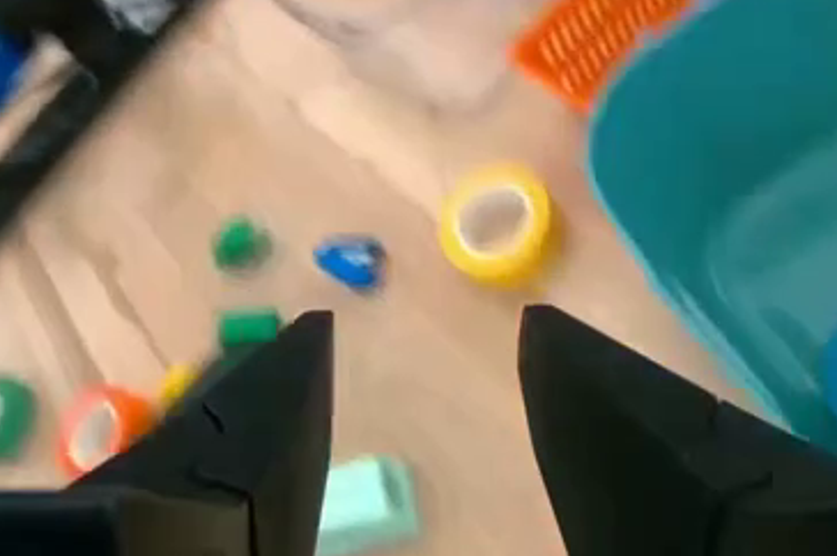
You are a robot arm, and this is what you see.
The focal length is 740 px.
> What is the lateral distance, with direction, from the gripper tips to the teal bin at (810,157) (cm)? Reply in plain English.
With respect to the gripper tips, the lateral displacement of the teal bin at (810,157) is 19.9 cm right.
> Along the line the hand is pointing, how far ahead of the fingertips does the teal bin at (810,157) lie (cm)? Reply in plain English.
In the pointing direction, the distance still to close between the jaws and the teal bin at (810,157) is 22.9 cm.
